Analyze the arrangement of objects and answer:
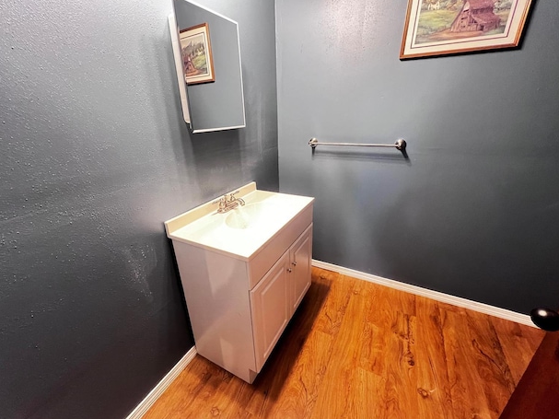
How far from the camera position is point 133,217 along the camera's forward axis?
36.1 inches

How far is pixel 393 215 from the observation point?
5.45 ft

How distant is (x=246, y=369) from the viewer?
3.81 feet

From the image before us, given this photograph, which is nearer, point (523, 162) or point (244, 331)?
point (244, 331)

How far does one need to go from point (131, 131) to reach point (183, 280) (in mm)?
696

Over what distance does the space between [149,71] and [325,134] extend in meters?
1.14

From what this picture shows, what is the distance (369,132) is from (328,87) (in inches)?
16.1

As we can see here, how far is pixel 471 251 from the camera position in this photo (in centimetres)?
152

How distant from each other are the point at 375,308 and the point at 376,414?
0.67 m

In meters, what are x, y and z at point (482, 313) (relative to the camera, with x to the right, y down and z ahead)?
(1.34, 0.69, 1.60)

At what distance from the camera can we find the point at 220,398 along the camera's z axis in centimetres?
115

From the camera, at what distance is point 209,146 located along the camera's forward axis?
4.06 ft

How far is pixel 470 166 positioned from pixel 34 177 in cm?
193

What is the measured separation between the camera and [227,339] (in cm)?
115

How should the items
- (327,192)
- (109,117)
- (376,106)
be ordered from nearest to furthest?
1. (109,117)
2. (376,106)
3. (327,192)

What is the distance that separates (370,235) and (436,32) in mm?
1246

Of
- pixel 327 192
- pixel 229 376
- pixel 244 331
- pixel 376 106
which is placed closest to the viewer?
pixel 244 331

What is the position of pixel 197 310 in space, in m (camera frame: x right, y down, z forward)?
(-0.41, 0.51, 1.18)

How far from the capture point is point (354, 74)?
1.48 metres

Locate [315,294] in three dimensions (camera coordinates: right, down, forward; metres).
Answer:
(0.27, 0.65, 1.81)

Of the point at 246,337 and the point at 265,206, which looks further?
the point at 265,206

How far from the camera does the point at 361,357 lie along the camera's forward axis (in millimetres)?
1333

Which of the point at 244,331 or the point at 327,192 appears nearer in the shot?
the point at 244,331
